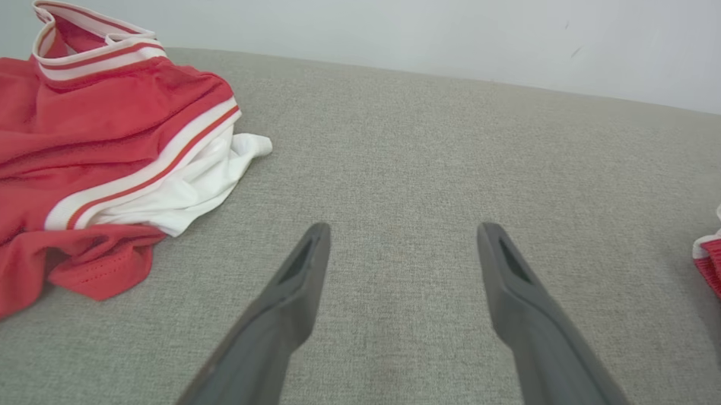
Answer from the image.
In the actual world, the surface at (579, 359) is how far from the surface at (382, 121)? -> The Euclidean distance from the surface at (579, 359) to the surface at (382, 121) measures 28.2 centimetres.
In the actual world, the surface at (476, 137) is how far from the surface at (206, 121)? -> The Euclidean distance from the surface at (476, 137) to the surface at (206, 121) measures 21.1 centimetres.
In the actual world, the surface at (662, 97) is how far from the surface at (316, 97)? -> The Euclidean distance from the surface at (662, 97) to the surface at (316, 97) measures 62.2 centimetres.
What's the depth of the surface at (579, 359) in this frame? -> Along the camera's viewing axis, the surface at (579, 359) is 6.1 centimetres out.
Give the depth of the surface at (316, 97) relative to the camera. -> Along the camera's viewing axis, the surface at (316, 97) is 35.0 centimetres out.
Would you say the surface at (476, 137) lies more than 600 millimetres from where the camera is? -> no
